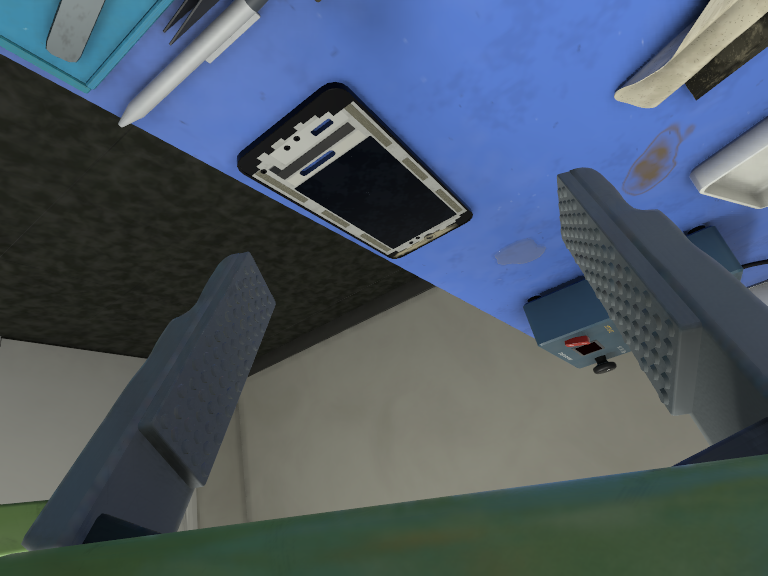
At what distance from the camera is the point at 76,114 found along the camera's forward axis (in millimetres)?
1032

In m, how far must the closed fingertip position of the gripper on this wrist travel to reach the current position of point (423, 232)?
0.201

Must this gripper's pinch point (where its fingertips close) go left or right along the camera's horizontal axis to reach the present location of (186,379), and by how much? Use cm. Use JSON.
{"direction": "left", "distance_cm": 5.0}

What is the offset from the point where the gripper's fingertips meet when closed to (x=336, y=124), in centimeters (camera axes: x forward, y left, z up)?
(8.7, 3.0, 6.9)

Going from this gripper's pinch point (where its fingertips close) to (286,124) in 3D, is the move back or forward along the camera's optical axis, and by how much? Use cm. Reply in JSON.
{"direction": "forward", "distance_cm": 7.9}

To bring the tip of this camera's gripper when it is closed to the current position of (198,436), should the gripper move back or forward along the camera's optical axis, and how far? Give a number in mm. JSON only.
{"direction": "back", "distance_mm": 44}

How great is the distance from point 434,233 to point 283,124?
0.155 meters

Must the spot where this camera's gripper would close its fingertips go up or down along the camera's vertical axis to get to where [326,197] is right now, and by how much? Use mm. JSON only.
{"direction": "up", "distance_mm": 42}

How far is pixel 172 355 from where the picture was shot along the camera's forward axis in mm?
107

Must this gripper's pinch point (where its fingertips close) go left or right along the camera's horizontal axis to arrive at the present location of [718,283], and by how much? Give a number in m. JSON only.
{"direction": "right", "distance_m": 0.050}

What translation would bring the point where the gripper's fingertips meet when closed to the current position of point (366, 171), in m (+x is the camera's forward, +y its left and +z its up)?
(0.123, 0.016, 0.054)

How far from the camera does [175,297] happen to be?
1.829 m

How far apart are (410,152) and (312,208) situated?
0.236 ft

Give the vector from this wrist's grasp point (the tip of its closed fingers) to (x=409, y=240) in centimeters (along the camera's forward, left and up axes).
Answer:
(20.3, -1.4, 2.2)

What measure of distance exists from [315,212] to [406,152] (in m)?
0.071

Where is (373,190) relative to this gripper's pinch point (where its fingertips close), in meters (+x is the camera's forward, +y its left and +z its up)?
(0.141, 0.012, 0.047)

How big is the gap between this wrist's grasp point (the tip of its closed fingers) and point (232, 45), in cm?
11.8

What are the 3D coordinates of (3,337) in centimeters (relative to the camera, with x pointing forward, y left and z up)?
(181.4, 151.6, -19.7)

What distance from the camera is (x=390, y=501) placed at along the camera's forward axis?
1.933 m

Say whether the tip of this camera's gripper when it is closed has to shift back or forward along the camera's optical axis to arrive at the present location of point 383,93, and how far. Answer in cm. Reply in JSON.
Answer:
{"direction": "forward", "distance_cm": 8.1}
